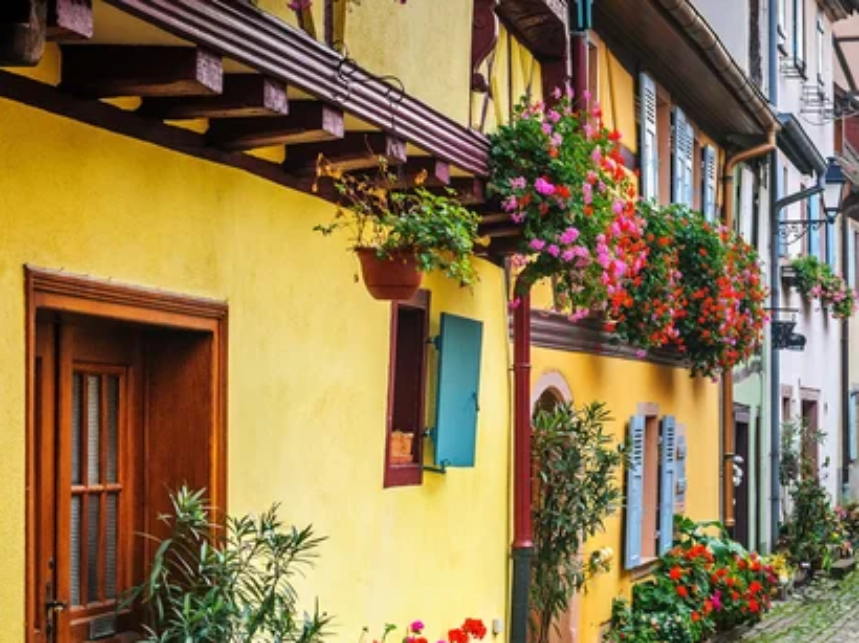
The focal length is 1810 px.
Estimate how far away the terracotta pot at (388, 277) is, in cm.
835.9
